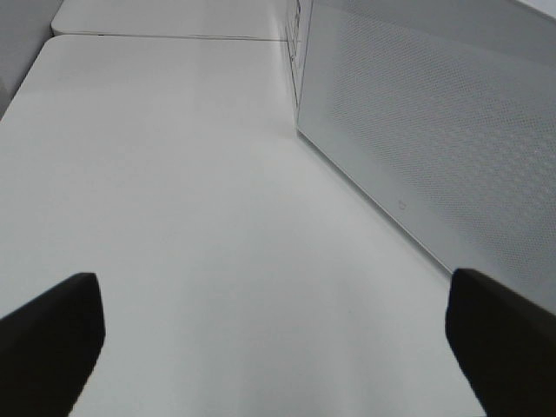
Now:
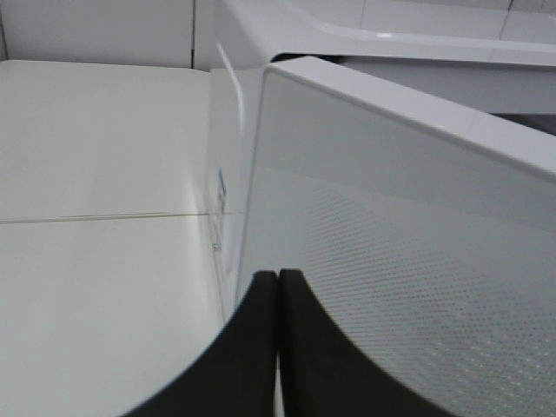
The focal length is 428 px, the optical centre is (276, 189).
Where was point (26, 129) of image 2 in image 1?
out of view
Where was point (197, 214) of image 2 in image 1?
[280, 40]
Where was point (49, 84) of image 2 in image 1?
out of view
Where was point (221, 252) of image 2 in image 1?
[296, 56]
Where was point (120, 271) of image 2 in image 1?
[229, 71]
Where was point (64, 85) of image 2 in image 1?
out of view
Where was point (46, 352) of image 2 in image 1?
[191, 106]
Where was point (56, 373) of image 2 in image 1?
[199, 116]
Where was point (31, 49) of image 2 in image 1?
out of view
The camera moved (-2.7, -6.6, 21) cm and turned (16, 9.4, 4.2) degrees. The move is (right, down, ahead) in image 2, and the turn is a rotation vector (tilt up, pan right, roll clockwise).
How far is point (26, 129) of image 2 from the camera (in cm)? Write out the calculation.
Match in image 1: out of view, so can't triangulate
Depth ≈ 64.3 cm
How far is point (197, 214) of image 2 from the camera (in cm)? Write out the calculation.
Match in image 1: (280, 40)
Lens distortion: small
Corrected for the turn = (280, 40) rotated by (-16, -9.4, -4.2) degrees = (204, 167)
Parallax in y = 167 - 214 = -47 px
Pixels from centre = 167 - 189 = -22 px
Depth = (focal length × move down - pixels from centre × move ahead) / parallax = (428 × (-6.6) - (-22) × 21) / (-47) = (-2824.8 - (-462)) / (-47) = -2362.8 / (-47) = 50.3 cm
